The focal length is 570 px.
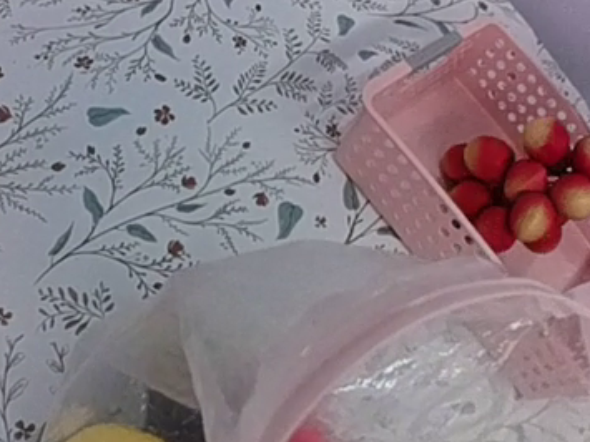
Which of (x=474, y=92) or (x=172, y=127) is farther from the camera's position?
(x=474, y=92)

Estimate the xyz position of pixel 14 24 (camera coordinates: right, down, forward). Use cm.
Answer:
(-23.2, -16.7, 41.4)

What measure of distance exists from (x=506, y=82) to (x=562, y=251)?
0.172 metres

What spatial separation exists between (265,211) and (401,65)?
154 millimetres

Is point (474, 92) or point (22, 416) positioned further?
point (474, 92)

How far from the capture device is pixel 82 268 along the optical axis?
0.361m

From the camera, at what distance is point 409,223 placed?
0.434 m

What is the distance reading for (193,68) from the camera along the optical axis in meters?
0.455

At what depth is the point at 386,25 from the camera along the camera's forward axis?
1.832 ft

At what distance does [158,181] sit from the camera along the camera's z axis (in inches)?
15.95

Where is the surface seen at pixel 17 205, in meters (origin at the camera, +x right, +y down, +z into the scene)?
(-0.192, -0.011, 0.360)

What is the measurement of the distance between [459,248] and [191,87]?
24.4 centimetres

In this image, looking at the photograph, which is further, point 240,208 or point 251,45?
point 251,45

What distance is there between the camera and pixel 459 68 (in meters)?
0.538

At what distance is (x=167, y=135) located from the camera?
42.2cm

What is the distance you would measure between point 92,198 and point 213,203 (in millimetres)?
89

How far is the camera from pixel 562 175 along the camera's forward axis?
1.397 ft
